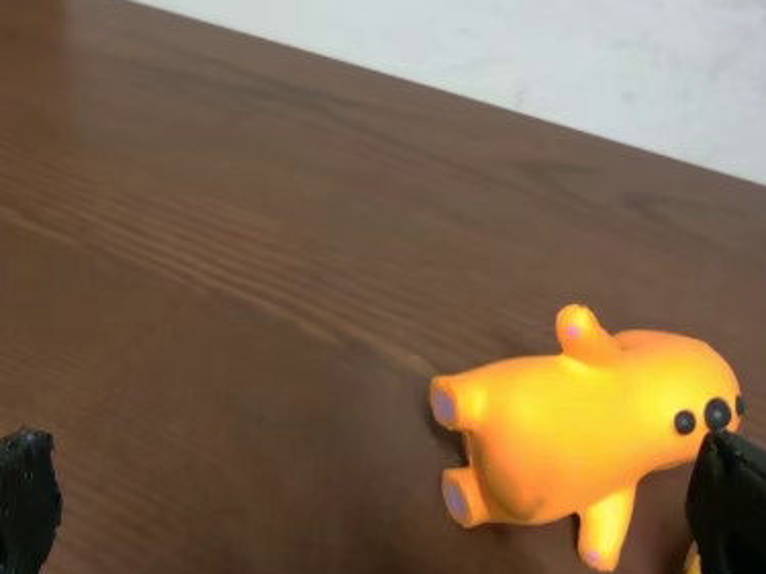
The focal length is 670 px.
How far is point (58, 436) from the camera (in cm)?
27.5
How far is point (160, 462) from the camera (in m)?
0.272
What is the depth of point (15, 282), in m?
0.342
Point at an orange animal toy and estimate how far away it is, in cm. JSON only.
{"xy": [585, 438], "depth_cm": 24.4}
